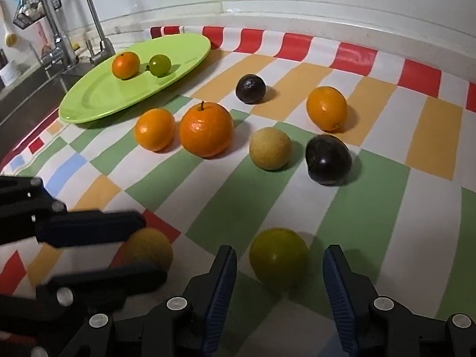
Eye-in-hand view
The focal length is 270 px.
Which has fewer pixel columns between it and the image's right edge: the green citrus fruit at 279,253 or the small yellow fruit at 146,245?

the green citrus fruit

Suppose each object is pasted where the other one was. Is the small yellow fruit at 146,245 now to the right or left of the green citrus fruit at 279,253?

right

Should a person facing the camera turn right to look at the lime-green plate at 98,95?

yes

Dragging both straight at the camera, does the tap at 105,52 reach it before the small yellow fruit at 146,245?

no

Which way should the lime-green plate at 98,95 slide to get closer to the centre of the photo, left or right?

right

